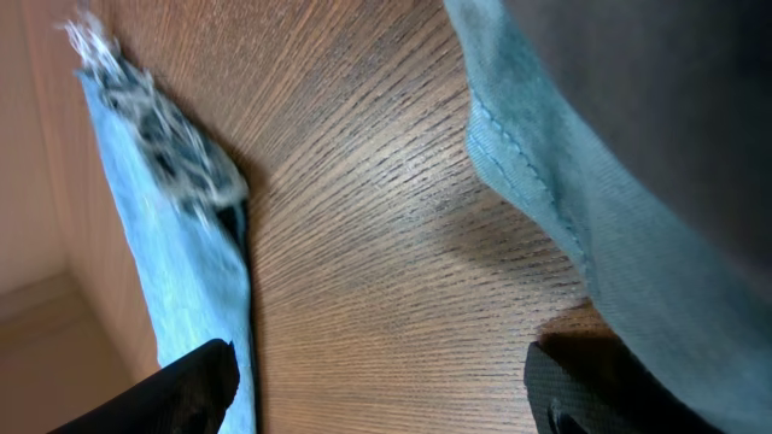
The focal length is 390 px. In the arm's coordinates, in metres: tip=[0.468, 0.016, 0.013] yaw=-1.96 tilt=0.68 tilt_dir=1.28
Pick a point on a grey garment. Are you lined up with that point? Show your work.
Grey garment: pixel (677, 301)
Going straight down, the gripper lands at: (439, 303)
Offset right in the picture ≈ 0.050 m
Offset up in the picture ≈ 0.031 m
Picture right, in the arm's axes = (cos(yaw), sin(yaw)) = (cos(-1.96), sin(-1.96)) = (-0.379, -0.925)
Picture up, in the arm's axes = (-sin(yaw), cos(yaw)) = (0.925, -0.379)
Move = offset right × picture right + offset up × picture up = 0.050 × (-0.379, -0.925) + 0.031 × (0.925, -0.379) = (0.010, -0.058) m
New position = tip + move = (0.468, 0.016) + (0.010, -0.058) = (0.478, -0.042) m
Length of the move = √(0.010² + (-0.058)²) = 0.059 m
Lined up (within 0.02 m)? 0.059 ≥ 0.02, so no
